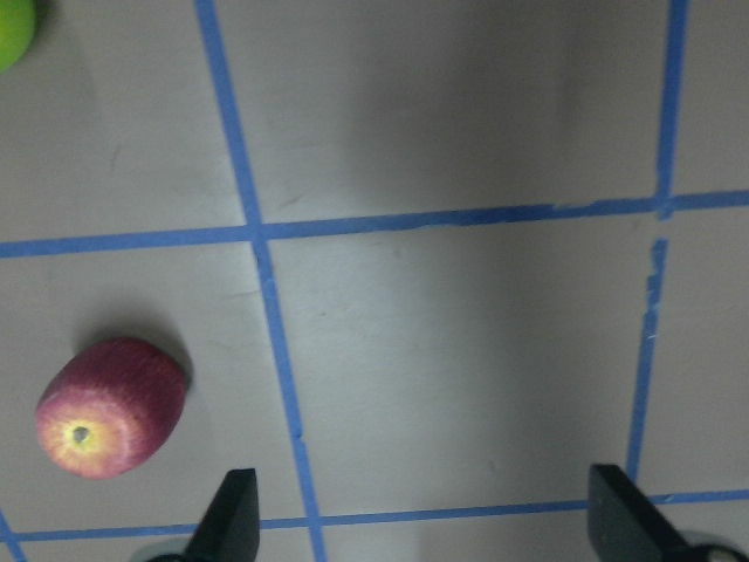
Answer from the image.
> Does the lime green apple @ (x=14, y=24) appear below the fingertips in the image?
no
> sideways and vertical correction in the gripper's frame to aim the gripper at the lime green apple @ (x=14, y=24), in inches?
left 7.1 and up 6.5
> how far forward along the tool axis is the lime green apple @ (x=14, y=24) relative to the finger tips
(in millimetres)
107
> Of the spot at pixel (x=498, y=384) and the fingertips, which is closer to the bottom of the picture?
the fingertips
